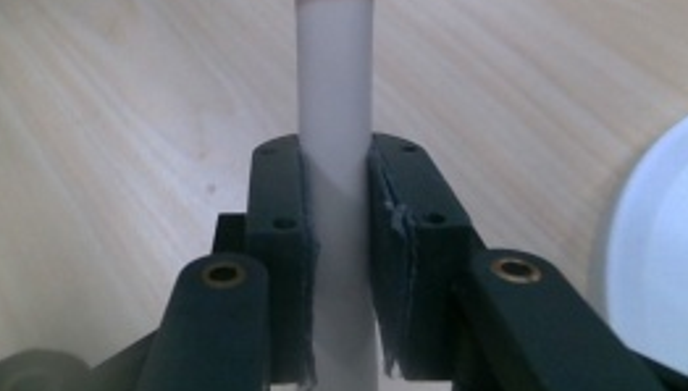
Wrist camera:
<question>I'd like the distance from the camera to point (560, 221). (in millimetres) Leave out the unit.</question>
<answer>211</answer>
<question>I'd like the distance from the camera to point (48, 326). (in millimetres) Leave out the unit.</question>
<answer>185</answer>
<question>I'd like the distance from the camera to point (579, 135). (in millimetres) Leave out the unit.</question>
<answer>228</answer>
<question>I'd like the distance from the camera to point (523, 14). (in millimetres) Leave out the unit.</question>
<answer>259</answer>
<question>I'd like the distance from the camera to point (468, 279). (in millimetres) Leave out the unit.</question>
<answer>74</answer>
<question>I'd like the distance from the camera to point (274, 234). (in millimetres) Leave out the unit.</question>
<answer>74</answer>
